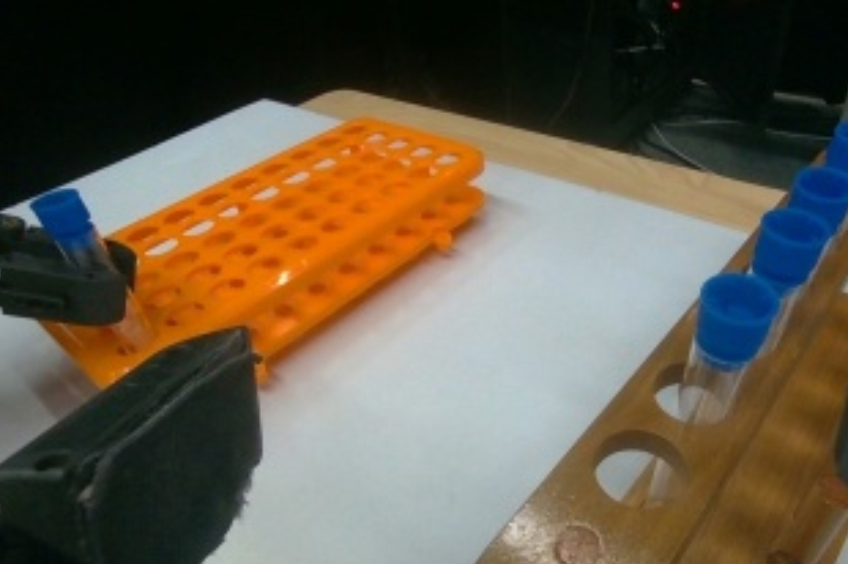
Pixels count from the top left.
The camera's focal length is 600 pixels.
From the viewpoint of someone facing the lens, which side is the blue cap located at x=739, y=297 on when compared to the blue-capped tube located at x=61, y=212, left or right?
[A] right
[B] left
B
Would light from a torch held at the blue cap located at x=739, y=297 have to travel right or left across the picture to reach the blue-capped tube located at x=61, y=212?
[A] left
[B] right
A
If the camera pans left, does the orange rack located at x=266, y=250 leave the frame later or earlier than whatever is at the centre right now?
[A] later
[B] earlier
A
